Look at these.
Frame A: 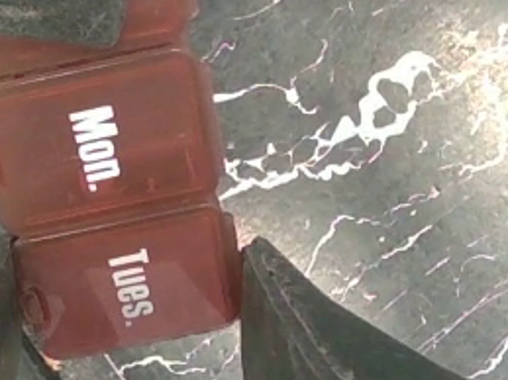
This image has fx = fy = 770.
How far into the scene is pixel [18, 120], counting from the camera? Approximately 119 millimetres
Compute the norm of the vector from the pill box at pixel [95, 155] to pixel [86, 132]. Approximately 5 millimetres
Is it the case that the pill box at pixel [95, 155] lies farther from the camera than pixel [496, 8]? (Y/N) N
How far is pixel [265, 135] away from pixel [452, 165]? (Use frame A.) Approximately 80 millimetres
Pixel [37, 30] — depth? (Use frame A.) Approximately 105 millimetres
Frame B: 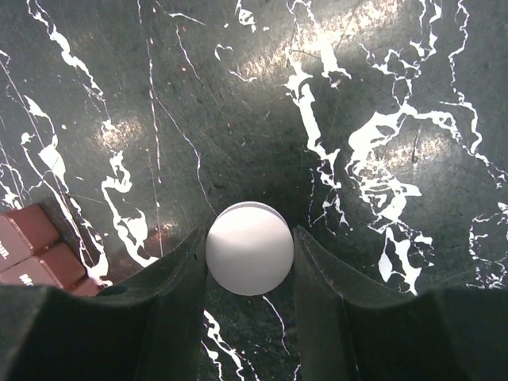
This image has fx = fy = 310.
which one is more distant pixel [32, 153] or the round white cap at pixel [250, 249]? Pixel [32, 153]
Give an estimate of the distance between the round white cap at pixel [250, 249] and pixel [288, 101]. Approximately 68 millimetres
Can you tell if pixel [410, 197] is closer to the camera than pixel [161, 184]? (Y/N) Y
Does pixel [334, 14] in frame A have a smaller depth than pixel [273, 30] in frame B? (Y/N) N
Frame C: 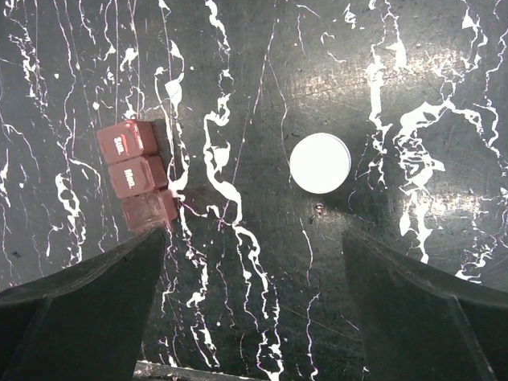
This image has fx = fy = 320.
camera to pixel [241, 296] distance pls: Approximately 264 millimetres
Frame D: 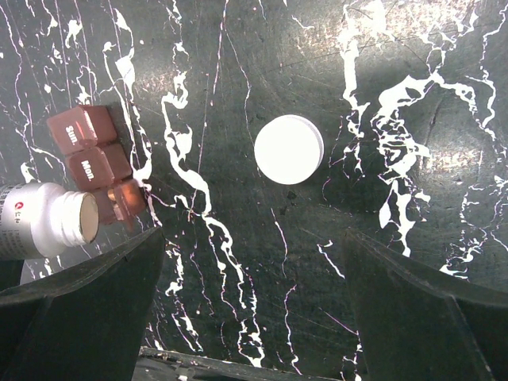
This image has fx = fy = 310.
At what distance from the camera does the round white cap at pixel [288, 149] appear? Approximately 178 millimetres
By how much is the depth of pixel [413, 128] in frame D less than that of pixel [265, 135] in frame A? 189 millimetres
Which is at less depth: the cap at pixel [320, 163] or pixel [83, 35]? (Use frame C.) The cap at pixel [320, 163]
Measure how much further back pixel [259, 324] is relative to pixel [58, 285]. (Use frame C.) Approximately 185 millimetres
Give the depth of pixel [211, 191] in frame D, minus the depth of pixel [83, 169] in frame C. -71 millimetres
